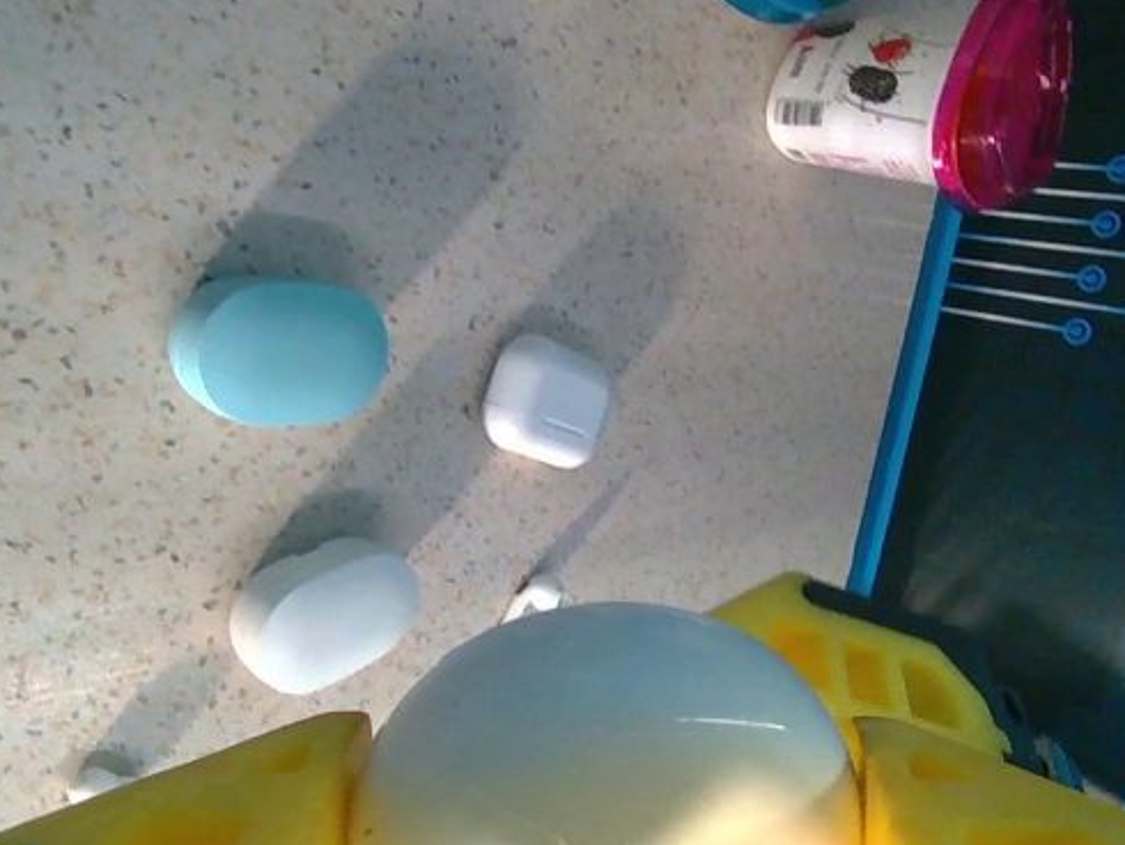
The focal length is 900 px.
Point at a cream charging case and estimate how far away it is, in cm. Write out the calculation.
Location: (604, 754)
Opposite edges: (357, 797), (857, 797)
Apparent size = 857 - 357 = 500 px
Real size ≈ 4.5 cm
Depth = focal length * real size / apparent size = 900 * 4.5 / 500 = 8.1 cm
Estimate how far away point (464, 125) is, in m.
0.30
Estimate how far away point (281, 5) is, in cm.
24.3
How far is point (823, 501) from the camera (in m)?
0.59
